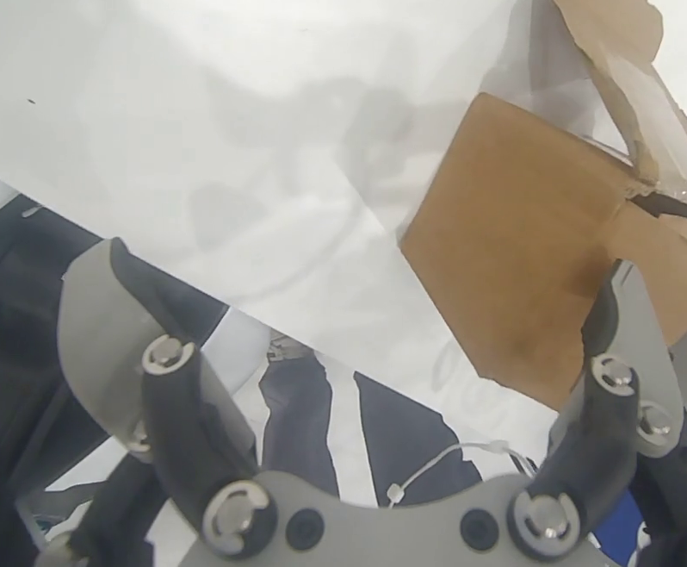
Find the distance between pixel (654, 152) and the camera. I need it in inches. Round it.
Around 4 in.
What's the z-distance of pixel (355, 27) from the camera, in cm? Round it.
Depth: 13 cm.
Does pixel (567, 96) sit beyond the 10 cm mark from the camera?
yes
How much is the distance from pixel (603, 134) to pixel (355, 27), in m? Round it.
Straight line: 0.14 m.
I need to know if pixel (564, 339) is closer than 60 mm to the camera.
no
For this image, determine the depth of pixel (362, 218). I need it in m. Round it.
Pixel (362, 218) sits about 0.19 m away.
